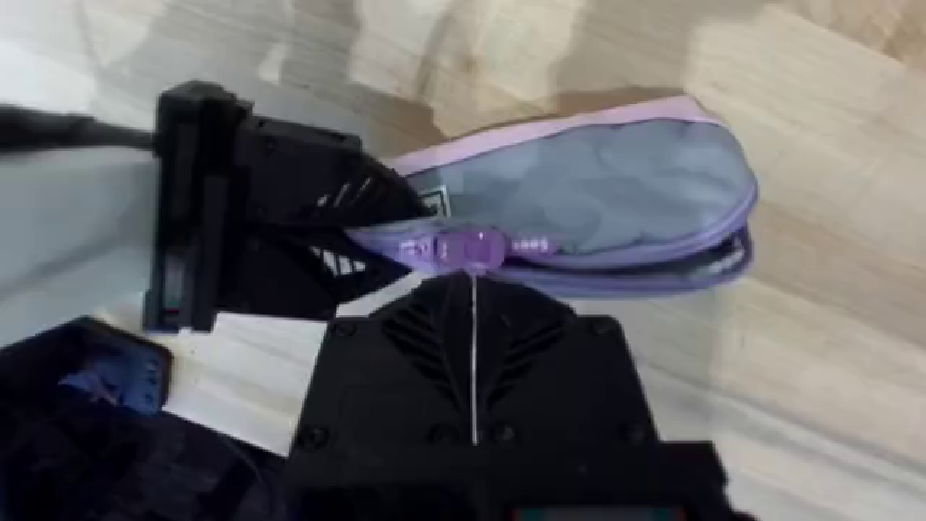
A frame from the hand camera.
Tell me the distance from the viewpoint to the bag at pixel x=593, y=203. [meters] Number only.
0.248
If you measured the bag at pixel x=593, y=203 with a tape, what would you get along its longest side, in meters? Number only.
0.180
